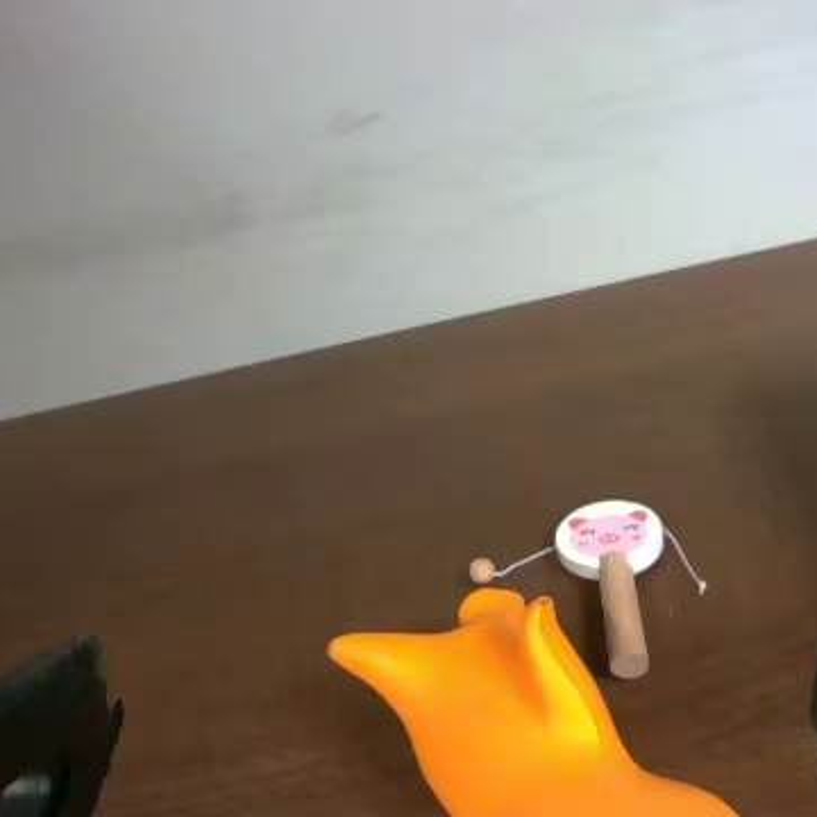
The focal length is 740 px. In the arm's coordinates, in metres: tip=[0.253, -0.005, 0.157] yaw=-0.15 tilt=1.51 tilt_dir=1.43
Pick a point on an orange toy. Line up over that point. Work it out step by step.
Orange toy: pixel (486, 688)
Where the gripper would land: below the image
Gap right in the image ~ -0.016 m
Gap up in the image ~ 0.087 m
Image right, in the arm's axes = (cos(yaw), sin(yaw)) = (cos(-0.15), sin(-0.15)) = (0.989, -0.149)
Image up, in the arm's axes = (-sin(yaw), cos(yaw)) = (0.149, 0.989)
Move = gap right * image right + gap up * image up = -0.016 * (0.989, -0.149) + 0.087 * (0.149, 0.989) = (-0.003, 0.088) m
Goal = tip + move = (0.253, -0.005) + (-0.003, 0.088) = (0.250, 0.083) m
Length of the move = sqrt((-0.003)**2 + 0.088**2) = 0.088 m
Lined up to begin with (within 0.02 m)? 0.088 >= 0.02, so no
